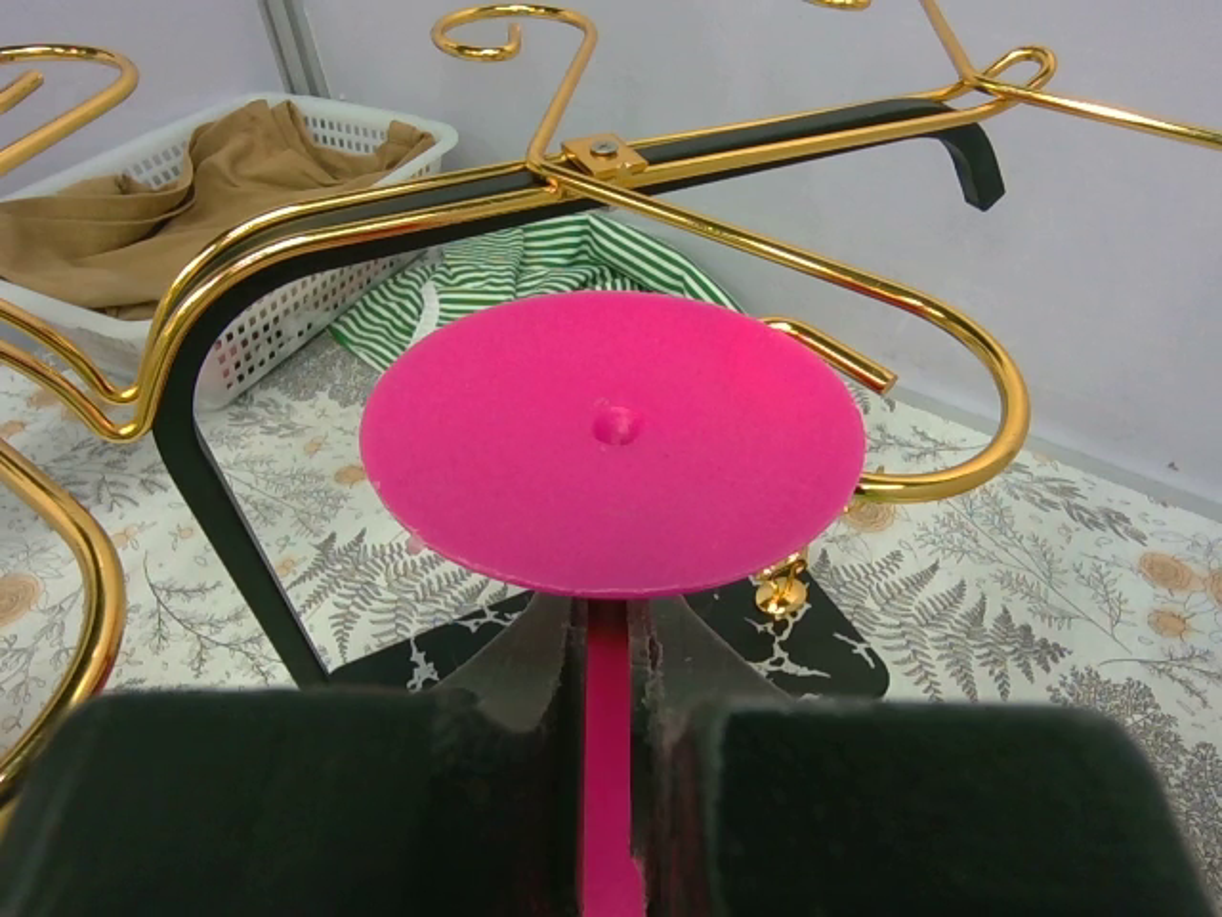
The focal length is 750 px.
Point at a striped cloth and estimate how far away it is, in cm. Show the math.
Pixel: (587, 249)
Opposite edges: (342, 315), (685, 258)
Span in pixels = √((685 − 342)² + (315 − 258)²) = 348 px
Physical span ≈ 28.7 cm
Depth = focal length × physical span / span in pixels = 750 × 28.7 / 348 = 61.9 cm
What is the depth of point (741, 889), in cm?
3.0
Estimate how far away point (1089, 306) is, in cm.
46.5
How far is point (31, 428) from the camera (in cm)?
54.4
